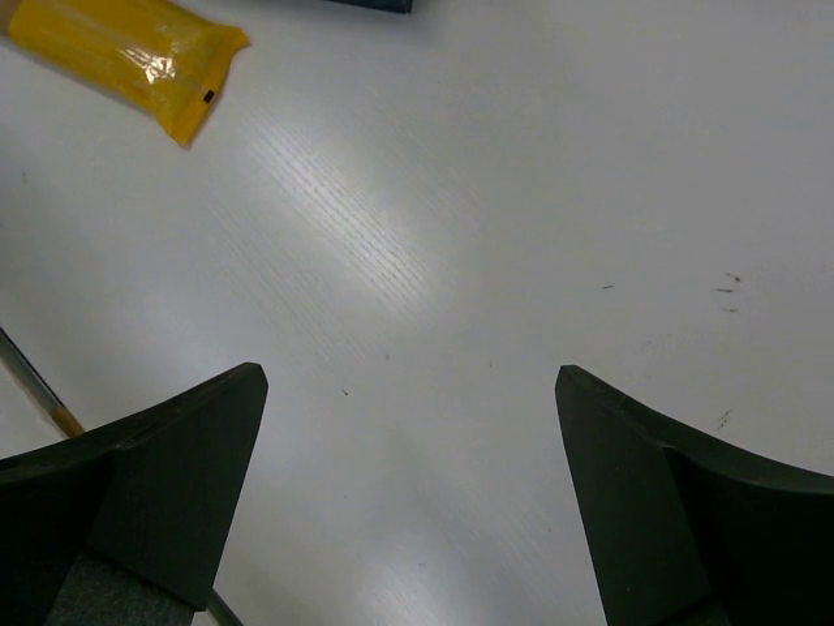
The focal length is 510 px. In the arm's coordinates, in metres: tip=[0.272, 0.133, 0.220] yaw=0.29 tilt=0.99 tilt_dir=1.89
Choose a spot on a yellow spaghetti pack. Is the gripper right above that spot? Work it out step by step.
Yellow spaghetti pack: at (149, 51)
Where the gripper would land: (432, 371)
Offset right in the picture: about -0.200 m
Offset up in the picture: about 0.220 m
Picture right, in the arm's axes = (cos(yaw), sin(yaw)) = (cos(0.29), sin(0.29)) = (0.958, 0.286)
Picture up, in the arm's axes = (-sin(yaw), cos(yaw)) = (-0.286, 0.958)
Move = offset right * picture right + offset up * picture up = -0.200 * (0.958, 0.286) + 0.220 * (-0.286, 0.958) = (-0.255, 0.154) m
Goal = tip + move = (0.272, 0.133) + (-0.255, 0.154) = (0.017, 0.287) m
Length of the move = sqrt((-0.255)^2 + 0.154^2) = 0.298 m
Lined up (within 0.02 m)? 0.298 >= 0.02, so no
